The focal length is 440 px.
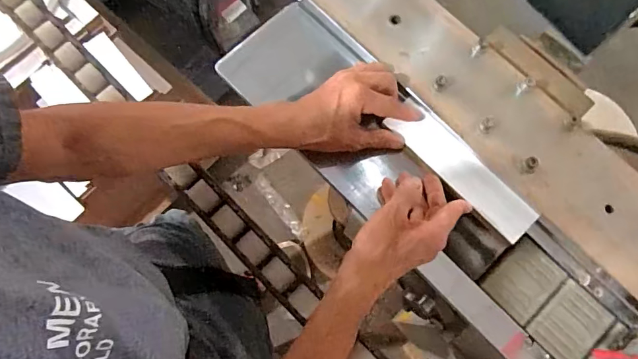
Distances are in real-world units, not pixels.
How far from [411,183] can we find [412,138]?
7.2 cm

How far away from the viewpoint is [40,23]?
0.562m

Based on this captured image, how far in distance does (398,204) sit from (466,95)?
175 millimetres

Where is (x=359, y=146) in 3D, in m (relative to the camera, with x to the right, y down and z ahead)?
(0.044, -0.035, 0.476)

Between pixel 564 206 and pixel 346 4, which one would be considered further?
pixel 346 4

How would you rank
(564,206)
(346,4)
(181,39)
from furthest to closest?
1. (181,39)
2. (346,4)
3. (564,206)

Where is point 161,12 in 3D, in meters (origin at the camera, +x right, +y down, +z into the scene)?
(-0.511, -0.540, 1.453)

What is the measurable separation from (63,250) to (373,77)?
0.333 m

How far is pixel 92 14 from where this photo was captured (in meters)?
0.992

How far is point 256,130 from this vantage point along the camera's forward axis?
455 millimetres

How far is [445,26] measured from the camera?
528 millimetres

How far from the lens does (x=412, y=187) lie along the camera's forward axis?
438mm

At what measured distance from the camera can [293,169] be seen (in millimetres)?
1450

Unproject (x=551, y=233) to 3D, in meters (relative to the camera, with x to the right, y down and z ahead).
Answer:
(0.252, 0.058, 0.472)

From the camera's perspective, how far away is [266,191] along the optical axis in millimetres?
1418

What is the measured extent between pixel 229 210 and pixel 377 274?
0.625 ft

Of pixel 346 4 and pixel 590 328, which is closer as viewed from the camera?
pixel 590 328

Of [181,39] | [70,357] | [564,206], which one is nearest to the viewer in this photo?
[70,357]

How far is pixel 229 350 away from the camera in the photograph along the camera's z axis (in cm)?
45.0

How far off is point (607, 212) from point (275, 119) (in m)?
0.366

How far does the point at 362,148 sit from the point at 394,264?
13.9cm

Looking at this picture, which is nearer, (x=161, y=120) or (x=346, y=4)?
(x=161, y=120)

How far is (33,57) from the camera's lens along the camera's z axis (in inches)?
36.07
